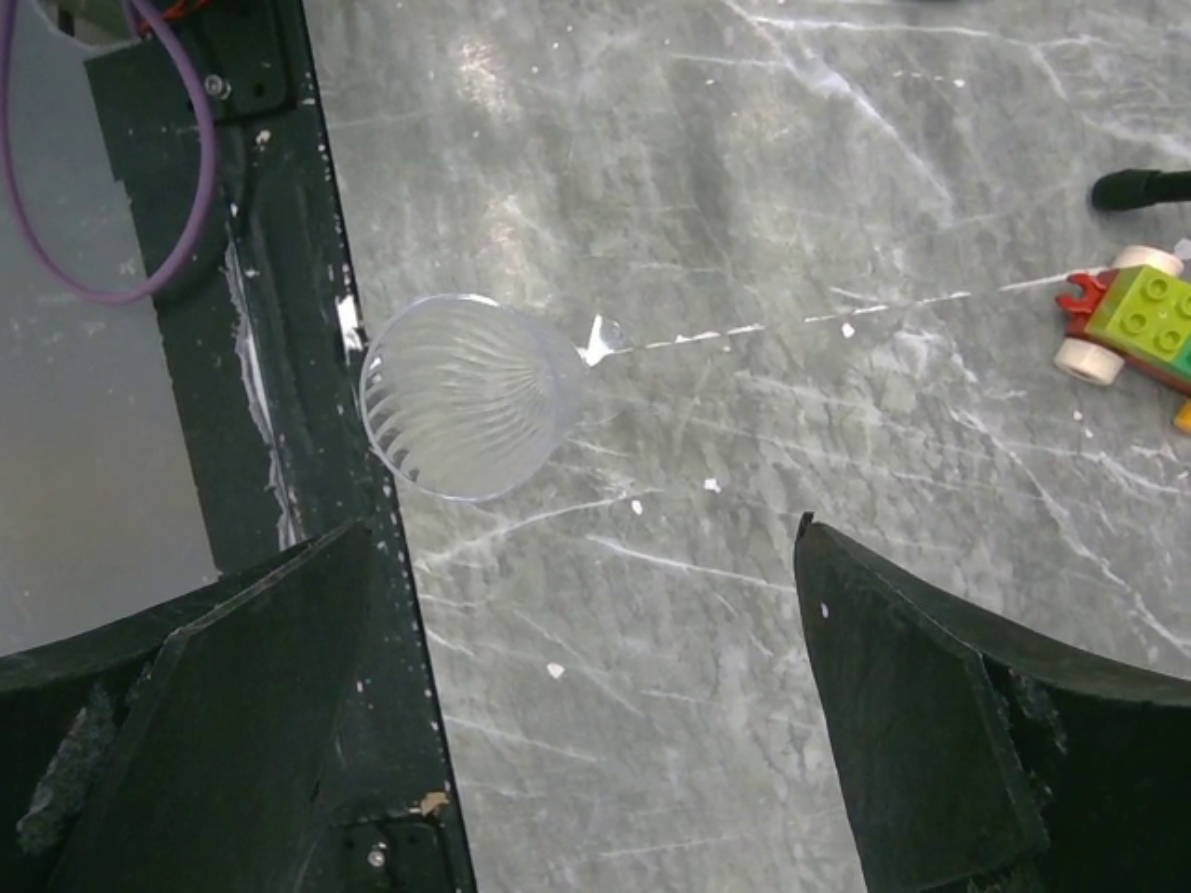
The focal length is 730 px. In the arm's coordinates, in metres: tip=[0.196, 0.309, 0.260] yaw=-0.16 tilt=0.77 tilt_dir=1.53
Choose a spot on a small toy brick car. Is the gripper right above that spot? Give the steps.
Small toy brick car: pixel (1130, 307)
Going straight down, the gripper lands at: (660, 428)
Gap right in the picture ≈ 0.205 m
Gap up in the picture ≈ 0.058 m
Picture right, in the arm's axes = (cos(yaw), sin(yaw)) = (cos(-0.16), sin(-0.16)) = (0.987, -0.159)
Picture up, in the arm's axes = (-sin(yaw), cos(yaw)) = (0.159, 0.987)
Move = gap right * picture right + gap up * picture up = 0.205 * (0.987, -0.159) + 0.058 * (0.159, 0.987) = (0.212, 0.025) m
Goal = tip + move = (0.196, 0.309) + (0.212, 0.025) = (0.408, 0.334) m
Distance to move = sqrt(0.212^2 + 0.025^2) = 0.213 m
Lined up (within 0.02 m)? 0.213 >= 0.02, so no
